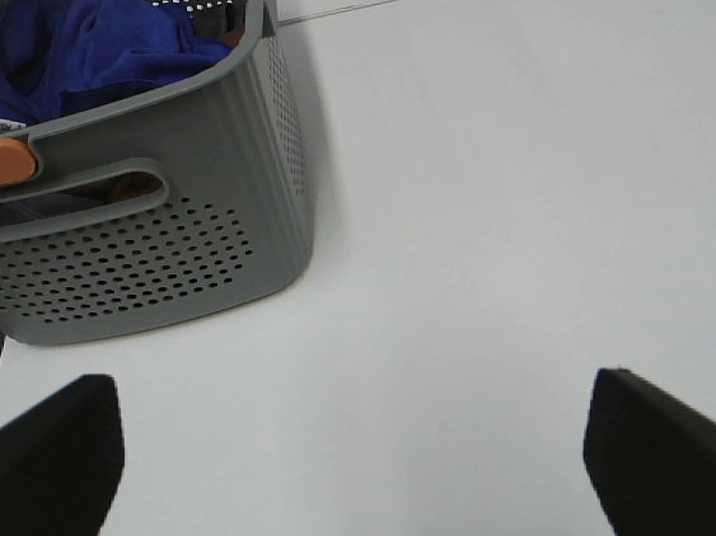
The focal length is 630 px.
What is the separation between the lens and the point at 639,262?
0.43 metres

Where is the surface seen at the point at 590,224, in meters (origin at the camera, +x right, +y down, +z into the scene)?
(0.168, -0.032, 0.455)

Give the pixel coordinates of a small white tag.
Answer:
(0, 130)

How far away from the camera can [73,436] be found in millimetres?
100

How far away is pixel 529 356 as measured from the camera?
0.40m

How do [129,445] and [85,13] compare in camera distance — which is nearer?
[129,445]

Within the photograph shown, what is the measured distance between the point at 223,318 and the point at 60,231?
0.433 ft

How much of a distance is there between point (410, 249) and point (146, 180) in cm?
19.6

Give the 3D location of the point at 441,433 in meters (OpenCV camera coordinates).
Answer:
(0.050, 0.098, 0.376)

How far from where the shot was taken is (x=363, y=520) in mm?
352

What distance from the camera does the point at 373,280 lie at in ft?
1.48

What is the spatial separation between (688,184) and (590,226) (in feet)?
0.27

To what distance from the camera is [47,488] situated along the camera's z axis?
0.09m

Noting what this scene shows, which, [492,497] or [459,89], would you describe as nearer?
[492,497]

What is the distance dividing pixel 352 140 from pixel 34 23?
300 mm

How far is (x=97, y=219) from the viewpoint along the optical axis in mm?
347

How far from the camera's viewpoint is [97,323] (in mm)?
430

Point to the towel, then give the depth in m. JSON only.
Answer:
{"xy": [84, 45], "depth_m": 0.528}
